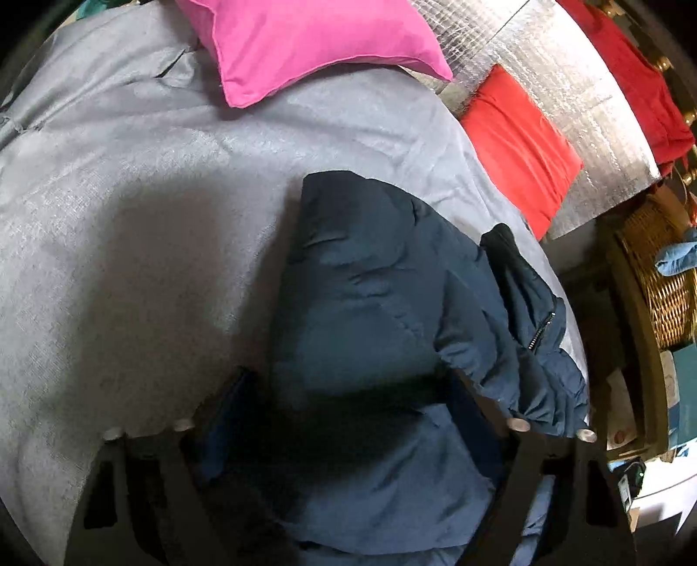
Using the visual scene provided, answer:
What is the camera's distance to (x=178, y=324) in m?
0.101

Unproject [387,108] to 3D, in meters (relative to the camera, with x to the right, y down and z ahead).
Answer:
(0.047, -0.226, 0.257)

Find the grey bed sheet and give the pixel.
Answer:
(130, 217)

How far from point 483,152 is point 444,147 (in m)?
0.256

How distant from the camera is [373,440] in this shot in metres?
0.084

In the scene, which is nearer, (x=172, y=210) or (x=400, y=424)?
(x=400, y=424)

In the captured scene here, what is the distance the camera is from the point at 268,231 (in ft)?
0.479

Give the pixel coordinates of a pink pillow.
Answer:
(313, 39)

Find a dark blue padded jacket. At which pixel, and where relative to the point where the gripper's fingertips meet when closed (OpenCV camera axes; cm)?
[370,283], offset (1.0, -4.2, -1.4)

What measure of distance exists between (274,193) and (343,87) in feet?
0.633

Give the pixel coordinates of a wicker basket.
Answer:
(662, 283)

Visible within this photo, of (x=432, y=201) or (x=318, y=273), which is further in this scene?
(x=432, y=201)

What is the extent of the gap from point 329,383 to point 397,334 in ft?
0.121

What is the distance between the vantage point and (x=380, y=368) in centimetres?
10.5

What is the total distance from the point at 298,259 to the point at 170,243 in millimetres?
68

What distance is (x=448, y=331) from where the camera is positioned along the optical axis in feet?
0.423

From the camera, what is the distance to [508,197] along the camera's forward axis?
502mm

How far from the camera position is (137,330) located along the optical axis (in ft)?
0.292

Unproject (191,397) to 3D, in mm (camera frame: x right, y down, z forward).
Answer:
(-66, 41, 93)

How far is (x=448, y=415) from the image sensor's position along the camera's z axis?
0.339 feet

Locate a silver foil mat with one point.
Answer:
(545, 56)

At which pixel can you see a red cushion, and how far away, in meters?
[518,147], 0.471 meters

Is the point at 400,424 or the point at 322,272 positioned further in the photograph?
the point at 322,272
